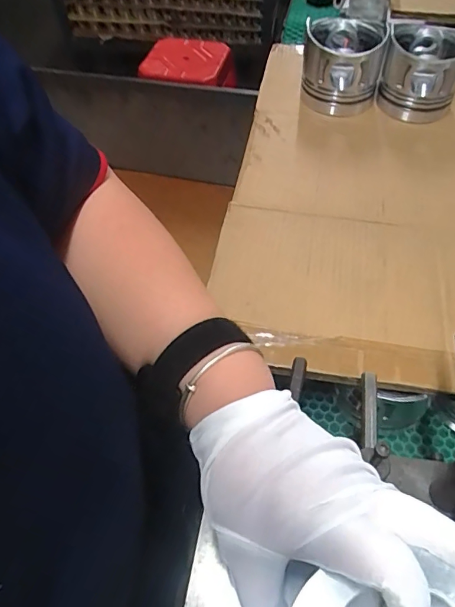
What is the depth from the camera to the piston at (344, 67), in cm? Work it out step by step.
Edge pixels: (342, 16), (342, 117)
Physical span parallel to the image plane ≈ 14.3 cm
Span in pixels = 117 − 16 = 101 px
Focal length ≈ 460 px
Depth = focal length × physical span / span in pixels = 460 × 14.3 / 101 = 65.1 cm
